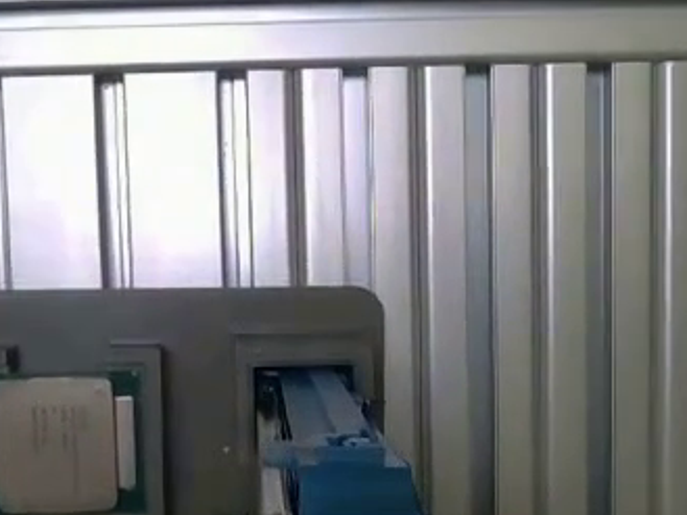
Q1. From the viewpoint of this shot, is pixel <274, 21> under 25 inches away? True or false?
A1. true

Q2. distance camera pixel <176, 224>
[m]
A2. 0.265

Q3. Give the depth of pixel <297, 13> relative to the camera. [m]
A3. 0.271

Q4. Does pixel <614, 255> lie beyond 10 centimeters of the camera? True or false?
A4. true

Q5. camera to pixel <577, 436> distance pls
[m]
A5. 0.281

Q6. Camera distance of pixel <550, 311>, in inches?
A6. 11.0

